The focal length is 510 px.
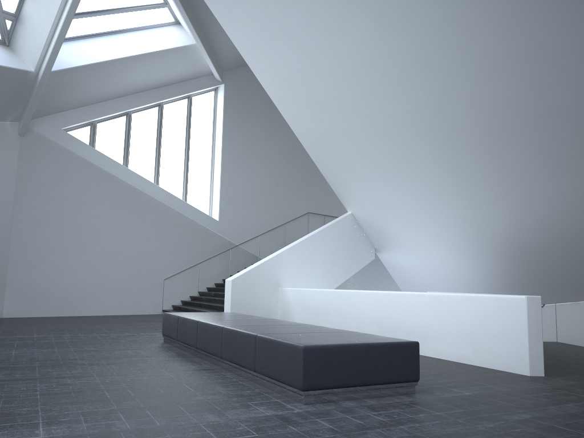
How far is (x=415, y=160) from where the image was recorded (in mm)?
11510

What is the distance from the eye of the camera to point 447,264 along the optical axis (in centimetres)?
1492

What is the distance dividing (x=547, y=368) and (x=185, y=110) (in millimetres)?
16808

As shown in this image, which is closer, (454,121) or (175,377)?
(175,377)

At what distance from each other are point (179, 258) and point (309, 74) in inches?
395

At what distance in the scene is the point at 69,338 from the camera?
10.1 meters

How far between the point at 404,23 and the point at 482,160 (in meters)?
3.08

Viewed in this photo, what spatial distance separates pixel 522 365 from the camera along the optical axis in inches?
278

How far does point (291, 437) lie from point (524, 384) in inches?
149

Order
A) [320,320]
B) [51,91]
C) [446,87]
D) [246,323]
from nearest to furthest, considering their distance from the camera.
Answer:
[246,323] < [446,87] < [320,320] < [51,91]

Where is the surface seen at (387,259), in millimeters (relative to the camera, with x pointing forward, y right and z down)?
(18642, 3521, 1503)

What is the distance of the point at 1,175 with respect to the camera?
1494cm

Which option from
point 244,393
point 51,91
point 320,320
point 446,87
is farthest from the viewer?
point 51,91

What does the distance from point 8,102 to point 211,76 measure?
850 centimetres

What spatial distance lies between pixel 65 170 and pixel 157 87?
4.86 meters

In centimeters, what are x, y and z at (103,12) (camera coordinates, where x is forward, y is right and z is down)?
(1565, -583, -638)

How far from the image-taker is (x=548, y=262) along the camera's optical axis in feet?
35.4

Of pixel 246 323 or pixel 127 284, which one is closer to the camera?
pixel 246 323

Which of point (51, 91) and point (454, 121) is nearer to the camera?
point (454, 121)

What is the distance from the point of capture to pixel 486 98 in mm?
8280

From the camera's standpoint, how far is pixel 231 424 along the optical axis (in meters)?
4.19

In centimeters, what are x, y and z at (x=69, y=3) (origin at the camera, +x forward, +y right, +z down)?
(1279, -562, -546)

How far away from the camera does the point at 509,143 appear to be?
873 centimetres
